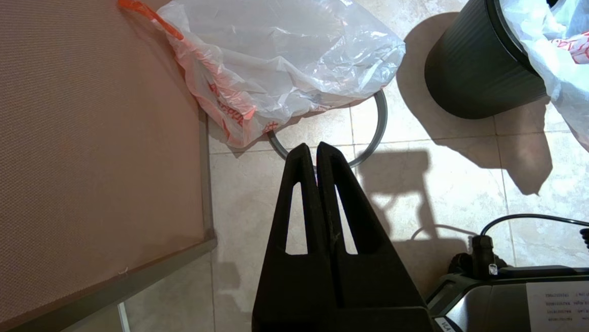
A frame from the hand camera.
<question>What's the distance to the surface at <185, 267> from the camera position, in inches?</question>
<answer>~25.8 in.</answer>
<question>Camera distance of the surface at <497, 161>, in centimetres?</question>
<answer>~69.8 cm.</answer>
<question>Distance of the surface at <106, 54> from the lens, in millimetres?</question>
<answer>~340 mm.</answer>
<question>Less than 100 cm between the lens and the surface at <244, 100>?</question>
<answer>Yes.</answer>
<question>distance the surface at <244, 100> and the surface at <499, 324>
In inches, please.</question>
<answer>~17.8 in.</answer>
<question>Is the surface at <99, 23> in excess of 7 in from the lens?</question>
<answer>Yes.</answer>
